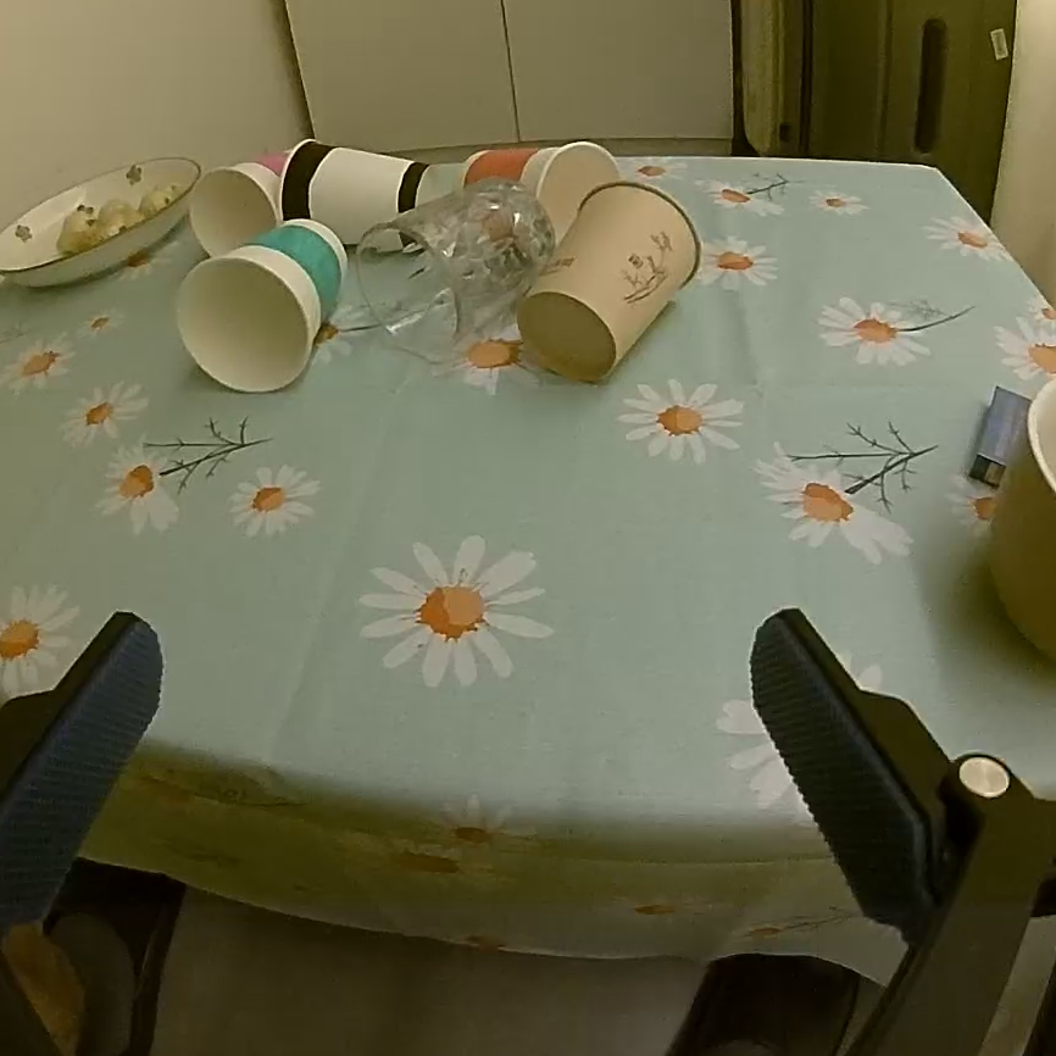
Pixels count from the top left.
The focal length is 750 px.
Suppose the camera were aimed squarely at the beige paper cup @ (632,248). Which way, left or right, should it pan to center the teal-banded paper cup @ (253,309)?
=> left
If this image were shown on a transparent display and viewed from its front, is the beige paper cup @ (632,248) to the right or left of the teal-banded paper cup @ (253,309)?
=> right
